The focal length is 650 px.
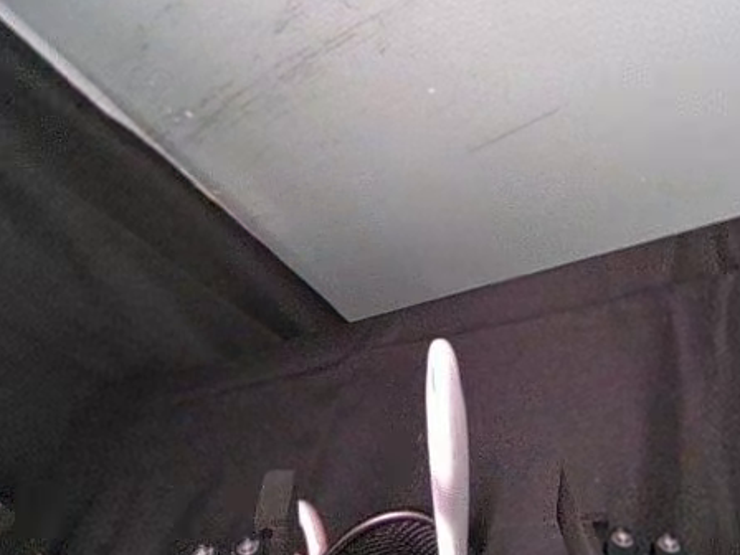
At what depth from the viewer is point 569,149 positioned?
2.404ft

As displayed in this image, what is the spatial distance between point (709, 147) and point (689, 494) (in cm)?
50.8

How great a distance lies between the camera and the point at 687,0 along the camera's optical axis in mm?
571

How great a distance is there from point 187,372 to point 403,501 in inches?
17.26

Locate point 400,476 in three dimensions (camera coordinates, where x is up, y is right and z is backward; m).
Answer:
(-0.125, 0.019, -0.414)

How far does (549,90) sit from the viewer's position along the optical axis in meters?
0.683

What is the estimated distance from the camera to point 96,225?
3.086ft

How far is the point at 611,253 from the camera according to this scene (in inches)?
15.91

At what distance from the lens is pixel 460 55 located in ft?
2.249

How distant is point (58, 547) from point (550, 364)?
22.90 inches

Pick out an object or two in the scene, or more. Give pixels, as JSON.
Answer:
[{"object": "spoon handle", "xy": [446, 456]}]

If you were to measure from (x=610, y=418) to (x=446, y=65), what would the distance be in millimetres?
476

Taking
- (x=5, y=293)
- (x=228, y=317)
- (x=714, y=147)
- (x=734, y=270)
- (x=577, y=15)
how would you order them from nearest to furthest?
(x=734, y=270) → (x=577, y=15) → (x=714, y=147) → (x=5, y=293) → (x=228, y=317)

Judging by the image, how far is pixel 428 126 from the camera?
77.2 cm

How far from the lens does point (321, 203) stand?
93.7 cm

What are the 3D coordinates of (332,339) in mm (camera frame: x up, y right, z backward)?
(-54, -32, -577)

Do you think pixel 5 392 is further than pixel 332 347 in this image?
Yes

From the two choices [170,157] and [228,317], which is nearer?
[170,157]
